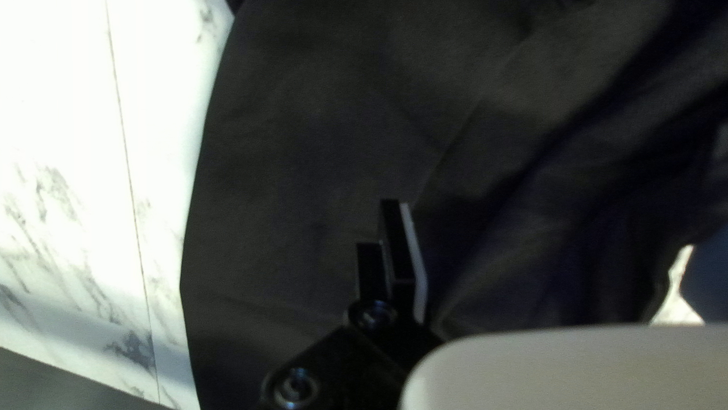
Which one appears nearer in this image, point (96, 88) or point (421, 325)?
point (421, 325)

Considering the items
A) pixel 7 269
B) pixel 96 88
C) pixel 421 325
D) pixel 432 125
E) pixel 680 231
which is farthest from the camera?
pixel 7 269

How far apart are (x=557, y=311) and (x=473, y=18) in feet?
0.44

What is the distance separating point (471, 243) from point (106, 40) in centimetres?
17.4

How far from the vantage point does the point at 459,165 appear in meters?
0.20

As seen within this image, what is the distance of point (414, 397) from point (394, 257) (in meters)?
0.05

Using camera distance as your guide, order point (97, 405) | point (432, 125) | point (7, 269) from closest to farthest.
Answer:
point (432, 125), point (7, 269), point (97, 405)

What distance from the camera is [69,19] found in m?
0.20

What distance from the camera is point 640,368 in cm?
7.7

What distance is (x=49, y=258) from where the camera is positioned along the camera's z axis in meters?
0.35

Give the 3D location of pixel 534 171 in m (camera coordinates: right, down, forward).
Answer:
(0.062, -0.012, 0.190)

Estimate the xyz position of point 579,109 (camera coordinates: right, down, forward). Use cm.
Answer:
(7.1, -3.1, 17.3)

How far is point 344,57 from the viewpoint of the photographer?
0.570ft

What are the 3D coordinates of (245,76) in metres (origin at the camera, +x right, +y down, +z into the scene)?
(-0.044, -0.047, 0.189)

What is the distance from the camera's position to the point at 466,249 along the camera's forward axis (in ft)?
0.74

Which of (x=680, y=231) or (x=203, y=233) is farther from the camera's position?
(x=203, y=233)

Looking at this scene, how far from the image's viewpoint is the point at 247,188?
23.5 cm

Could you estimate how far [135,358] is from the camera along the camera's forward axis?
1.440 ft

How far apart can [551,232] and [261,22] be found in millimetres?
134

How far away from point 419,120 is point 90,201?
0.21 metres

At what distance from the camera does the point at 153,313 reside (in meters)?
0.37

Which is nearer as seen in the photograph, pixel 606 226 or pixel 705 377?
pixel 705 377

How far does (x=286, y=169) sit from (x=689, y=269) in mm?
149
